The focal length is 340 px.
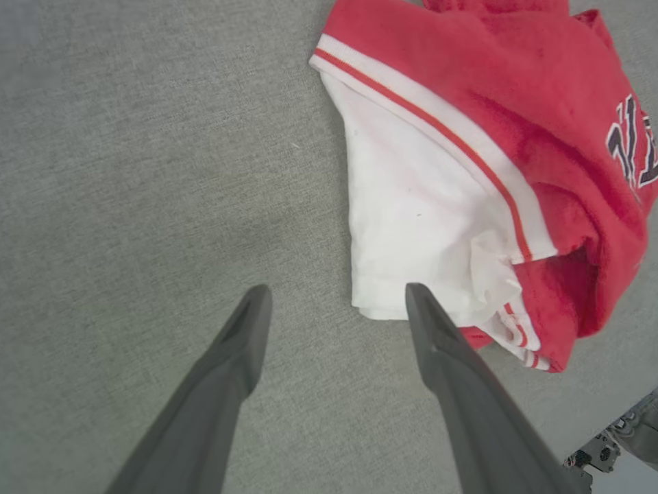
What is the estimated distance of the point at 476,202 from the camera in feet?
0.626

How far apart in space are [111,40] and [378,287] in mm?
191

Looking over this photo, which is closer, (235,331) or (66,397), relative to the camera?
(235,331)

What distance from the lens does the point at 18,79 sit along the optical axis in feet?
0.526

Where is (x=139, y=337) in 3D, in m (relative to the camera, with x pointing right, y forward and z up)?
(-0.094, 0.171, -0.045)

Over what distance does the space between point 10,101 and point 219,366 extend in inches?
7.19

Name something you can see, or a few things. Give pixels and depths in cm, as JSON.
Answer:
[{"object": "white sleeve", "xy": [413, 213], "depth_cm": 19.1}]

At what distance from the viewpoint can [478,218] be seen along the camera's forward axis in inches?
7.55

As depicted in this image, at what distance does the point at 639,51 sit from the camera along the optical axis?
10.27 inches

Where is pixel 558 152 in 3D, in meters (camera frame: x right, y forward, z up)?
(0.118, 0.167, 0.049)

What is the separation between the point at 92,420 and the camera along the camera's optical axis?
0.550 feet

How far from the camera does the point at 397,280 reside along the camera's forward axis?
0.192m

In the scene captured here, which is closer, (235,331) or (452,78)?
(235,331)

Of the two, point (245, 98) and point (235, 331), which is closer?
point (235, 331)

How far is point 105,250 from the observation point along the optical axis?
0.167m

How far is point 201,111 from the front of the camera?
17.7 cm

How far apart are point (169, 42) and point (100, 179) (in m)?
0.080

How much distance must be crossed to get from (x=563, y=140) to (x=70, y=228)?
0.246 m
